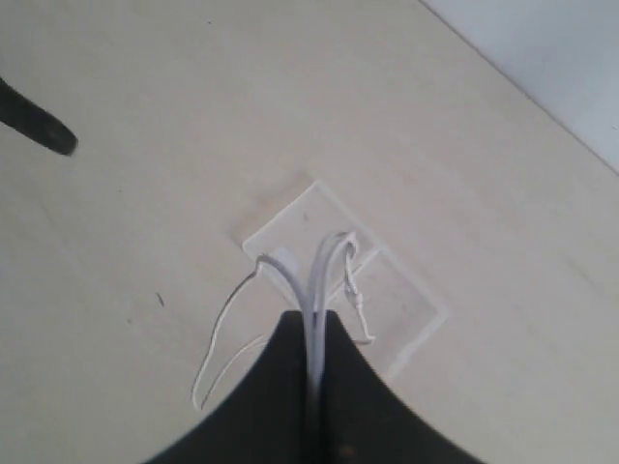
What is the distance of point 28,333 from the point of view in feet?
1.378

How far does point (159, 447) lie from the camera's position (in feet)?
1.329

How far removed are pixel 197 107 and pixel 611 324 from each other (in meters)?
0.491

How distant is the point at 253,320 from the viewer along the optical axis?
45.0 cm

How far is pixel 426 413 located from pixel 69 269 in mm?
355

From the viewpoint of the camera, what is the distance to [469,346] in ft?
1.545

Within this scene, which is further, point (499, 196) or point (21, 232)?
point (499, 196)

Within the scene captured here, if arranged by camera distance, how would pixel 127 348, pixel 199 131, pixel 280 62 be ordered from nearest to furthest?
pixel 127 348, pixel 199 131, pixel 280 62

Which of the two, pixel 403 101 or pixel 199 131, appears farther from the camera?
pixel 403 101

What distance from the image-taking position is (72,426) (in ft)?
1.316

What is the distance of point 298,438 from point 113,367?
1.331ft

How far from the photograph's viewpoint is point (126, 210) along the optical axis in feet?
1.532

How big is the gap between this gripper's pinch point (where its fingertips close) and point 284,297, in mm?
345

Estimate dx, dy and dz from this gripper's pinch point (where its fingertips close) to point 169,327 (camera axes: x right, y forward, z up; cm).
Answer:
(-12.6, 31.7, -7.2)

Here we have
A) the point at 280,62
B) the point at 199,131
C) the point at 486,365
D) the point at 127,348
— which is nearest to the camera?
the point at 127,348

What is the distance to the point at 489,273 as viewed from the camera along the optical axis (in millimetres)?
500

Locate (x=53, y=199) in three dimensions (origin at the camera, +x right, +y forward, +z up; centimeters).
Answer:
(-24.3, 46.1, 1.3)

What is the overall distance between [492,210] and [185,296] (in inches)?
13.26

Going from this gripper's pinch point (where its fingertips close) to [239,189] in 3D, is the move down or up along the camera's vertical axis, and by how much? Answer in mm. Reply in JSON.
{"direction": "up", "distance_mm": 56}

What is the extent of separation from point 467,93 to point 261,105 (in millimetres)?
247

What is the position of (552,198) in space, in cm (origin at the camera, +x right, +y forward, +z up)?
(27.6, 54.2, 1.7)

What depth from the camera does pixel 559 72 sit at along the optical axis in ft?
1.762

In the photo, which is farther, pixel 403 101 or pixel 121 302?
pixel 403 101

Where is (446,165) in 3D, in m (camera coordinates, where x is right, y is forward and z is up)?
(0.155, 0.536, 0.053)

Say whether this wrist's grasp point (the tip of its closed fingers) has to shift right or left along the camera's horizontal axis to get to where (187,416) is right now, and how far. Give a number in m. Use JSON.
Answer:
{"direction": "left", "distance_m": 0.104}

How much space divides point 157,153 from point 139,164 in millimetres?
21

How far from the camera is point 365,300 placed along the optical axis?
471 mm
